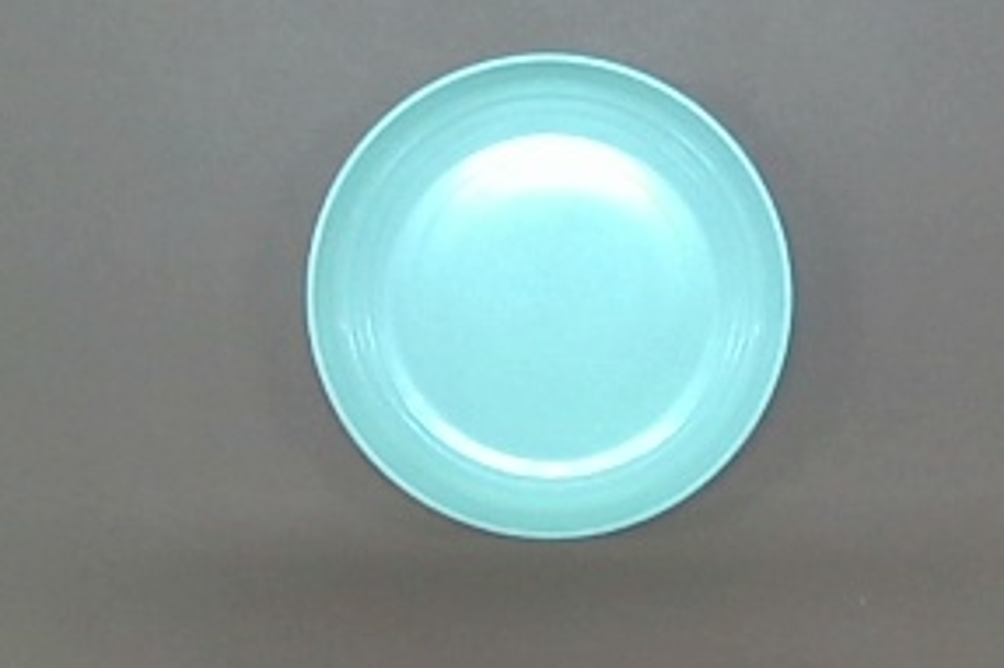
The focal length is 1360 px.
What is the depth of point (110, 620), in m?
0.59
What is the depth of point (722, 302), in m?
0.57
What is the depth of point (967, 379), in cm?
58.7
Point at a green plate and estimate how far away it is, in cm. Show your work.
Position in the image: (547, 295)
Edges: (309, 297), (788, 297)
Apparent size = 788 - 309 = 479 px
Actual size ≈ 19.6 cm
Depth = focal length · actual size / apparent size = 1360 · 19.6 / 479 = 55.6 cm
